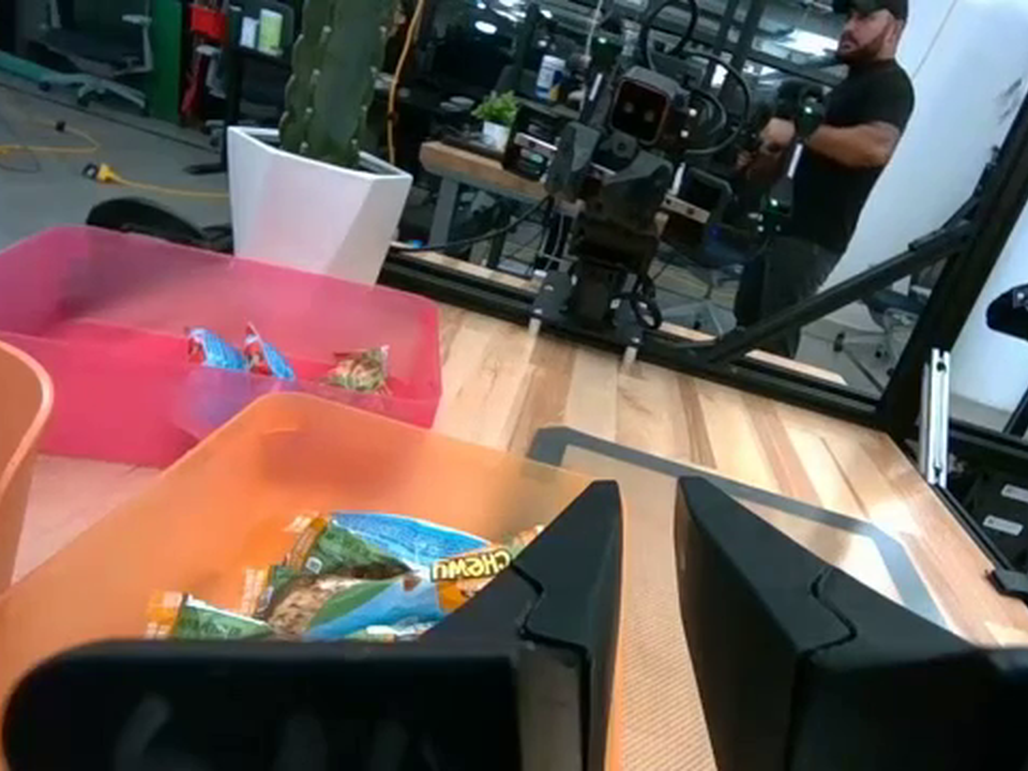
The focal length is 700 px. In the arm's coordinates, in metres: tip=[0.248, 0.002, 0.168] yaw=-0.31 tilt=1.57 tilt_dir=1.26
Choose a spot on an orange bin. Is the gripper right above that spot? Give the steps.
Orange bin: at (328, 429)
Where the gripper would land: below the image
Error right in the image ≈ -0.113 m
Error up in the image ≈ 0.229 m
Image right, in the arm's axes = (cos(yaw), sin(yaw)) = (cos(-0.31), sin(-0.31)) = (0.952, -0.305)
Image up, in the arm's axes = (-sin(yaw), cos(yaw)) = (0.305, 0.952)
Move = error right × image right + error up × image up = -0.113 × (0.952, -0.305) + 0.229 × (0.305, 0.952) = (-0.038, 0.252) m
Goal = tip + move = (0.248, 0.002) + (-0.038, 0.252) = (0.210, 0.254) m
Distance to move = √((-0.038)² + 0.252²) = 0.255 m
Lined up (within 0.02 m)? 0.255 ≥ 0.02, so no
